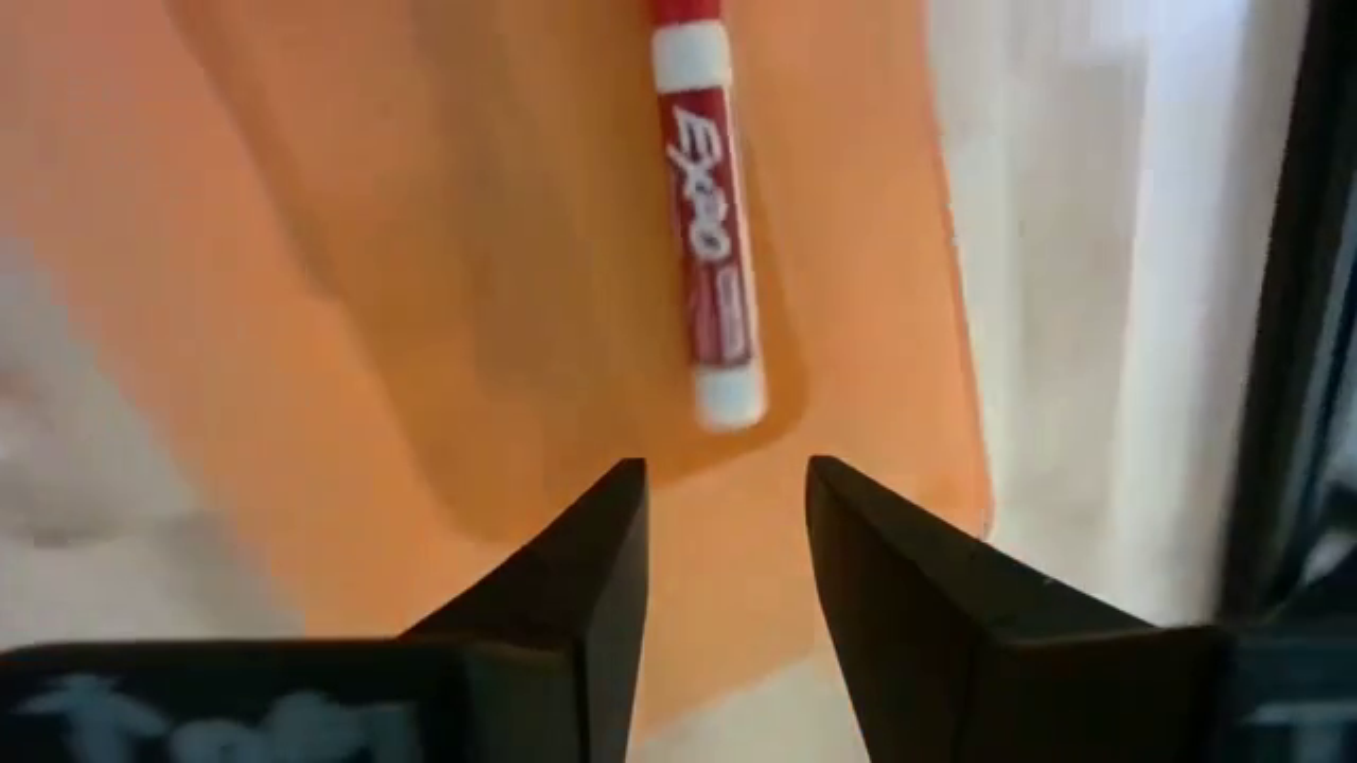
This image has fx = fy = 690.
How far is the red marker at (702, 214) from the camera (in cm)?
16.3
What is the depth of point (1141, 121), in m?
0.194
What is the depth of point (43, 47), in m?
0.132
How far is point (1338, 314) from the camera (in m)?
0.215
